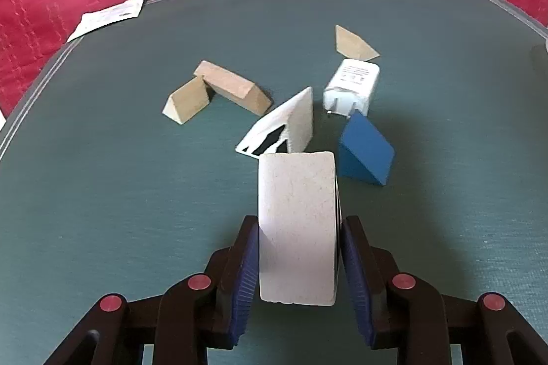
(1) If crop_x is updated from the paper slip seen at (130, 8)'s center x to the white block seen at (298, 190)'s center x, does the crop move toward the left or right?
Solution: right
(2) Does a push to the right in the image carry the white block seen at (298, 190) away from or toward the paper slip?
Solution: away from
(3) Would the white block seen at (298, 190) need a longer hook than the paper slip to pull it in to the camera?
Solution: no
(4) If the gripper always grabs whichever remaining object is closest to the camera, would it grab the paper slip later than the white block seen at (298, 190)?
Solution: yes
